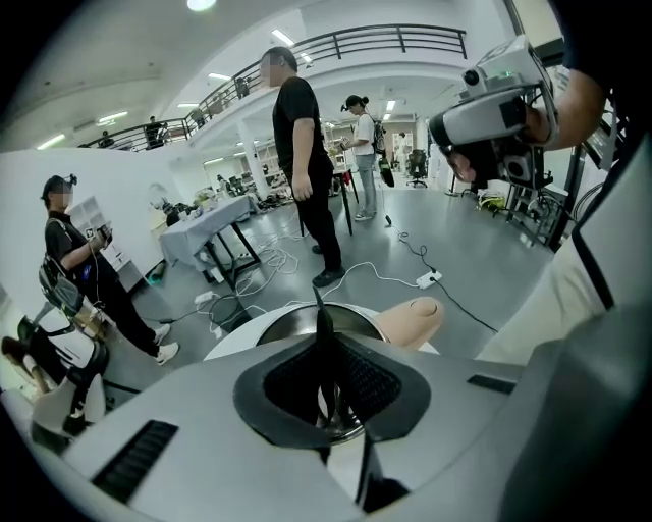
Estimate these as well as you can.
<question>Is the point at (295, 269) located more distant from the camera compared to the point at (444, 177)?</question>
<answer>No</answer>
<question>Work out which of the point at (390, 127) and the point at (293, 319) is closer to the camera.</question>
<answer>The point at (293, 319)</answer>
<question>distance from camera to the point at (196, 280)? Report lengths in m.</question>
<answer>~1.81 m</answer>
<question>Quick one: depth of the point at (205, 351)? Report lengths in m.</question>
<answer>~1.01 m</answer>
